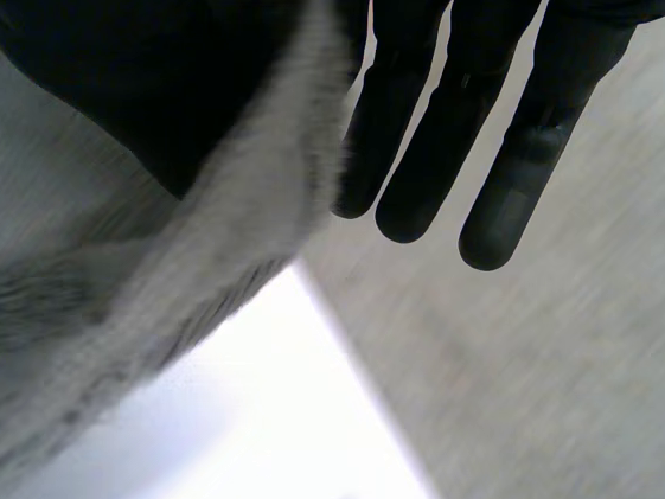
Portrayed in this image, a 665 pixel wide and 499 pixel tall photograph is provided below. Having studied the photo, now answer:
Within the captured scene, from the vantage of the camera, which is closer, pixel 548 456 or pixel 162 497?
pixel 162 497

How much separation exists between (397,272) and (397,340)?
0.373 feet

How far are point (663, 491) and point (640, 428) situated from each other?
0.292 feet

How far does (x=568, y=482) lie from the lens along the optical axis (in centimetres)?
66.6

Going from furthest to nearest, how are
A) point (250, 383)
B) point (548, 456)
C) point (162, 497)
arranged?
1. point (548, 456)
2. point (250, 383)
3. point (162, 497)

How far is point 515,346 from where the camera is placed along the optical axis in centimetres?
68.2

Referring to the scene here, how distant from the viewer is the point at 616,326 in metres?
0.621

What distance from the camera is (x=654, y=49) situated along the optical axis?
1.886 ft

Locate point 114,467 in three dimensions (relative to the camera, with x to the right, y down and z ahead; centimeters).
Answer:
(-17.9, 17.9, 38.2)

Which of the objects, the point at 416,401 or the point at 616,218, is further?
the point at 416,401

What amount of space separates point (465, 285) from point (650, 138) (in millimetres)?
309

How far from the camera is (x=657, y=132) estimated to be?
58.1 cm

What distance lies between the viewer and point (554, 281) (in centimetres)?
65.0

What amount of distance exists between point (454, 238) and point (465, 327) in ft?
0.452

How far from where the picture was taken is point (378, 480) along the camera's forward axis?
0.647 m

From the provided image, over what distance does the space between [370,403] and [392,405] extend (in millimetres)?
53

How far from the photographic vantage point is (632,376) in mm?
618

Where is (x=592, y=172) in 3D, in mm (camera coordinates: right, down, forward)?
(349, -104, 618)

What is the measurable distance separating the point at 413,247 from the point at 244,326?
0.962 feet

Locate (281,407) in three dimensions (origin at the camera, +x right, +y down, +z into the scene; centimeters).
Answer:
(-6.3, 19.5, 57.6)

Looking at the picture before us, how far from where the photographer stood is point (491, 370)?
2.299ft

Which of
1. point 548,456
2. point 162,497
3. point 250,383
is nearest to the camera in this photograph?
point 162,497
